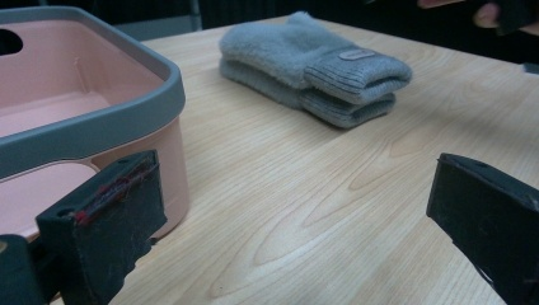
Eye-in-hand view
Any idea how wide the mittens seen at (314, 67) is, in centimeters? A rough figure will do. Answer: The estimated width of the mittens seen at (314, 67) is 9 cm.
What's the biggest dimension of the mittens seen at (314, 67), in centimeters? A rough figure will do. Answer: The span of the mittens seen at (314, 67) along its longest direction is 20 cm.
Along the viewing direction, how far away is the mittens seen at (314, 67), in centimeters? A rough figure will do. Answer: Along the camera's viewing axis, the mittens seen at (314, 67) is 25 cm out.
